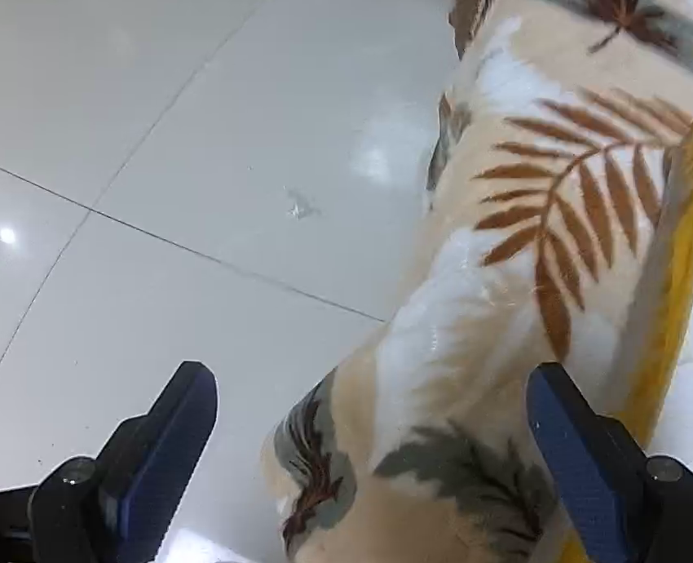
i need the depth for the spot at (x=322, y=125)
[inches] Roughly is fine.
30 inches
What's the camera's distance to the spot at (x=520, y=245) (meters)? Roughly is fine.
0.20 meters
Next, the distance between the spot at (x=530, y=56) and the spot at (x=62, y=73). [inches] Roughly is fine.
37 inches
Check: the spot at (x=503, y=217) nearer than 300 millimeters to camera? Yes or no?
yes
